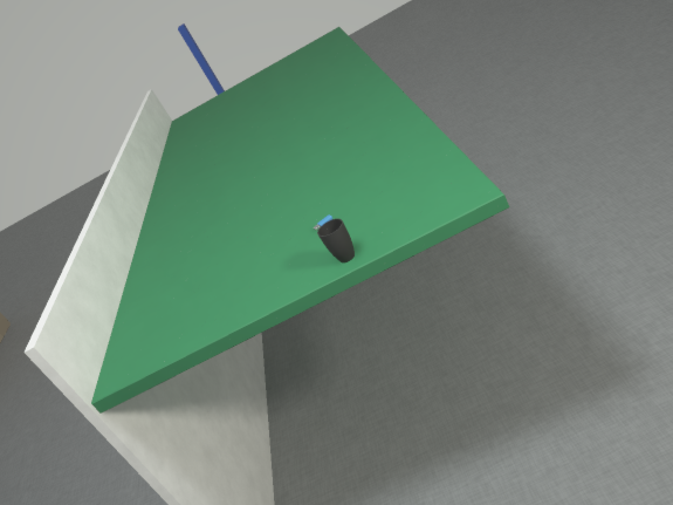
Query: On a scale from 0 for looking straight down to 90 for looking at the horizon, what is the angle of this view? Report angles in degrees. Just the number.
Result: 61
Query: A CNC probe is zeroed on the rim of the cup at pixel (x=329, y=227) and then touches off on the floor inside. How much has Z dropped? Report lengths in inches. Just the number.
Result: 2.6
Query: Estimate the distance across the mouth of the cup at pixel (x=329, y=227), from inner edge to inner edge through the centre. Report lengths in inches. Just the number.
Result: 1.8
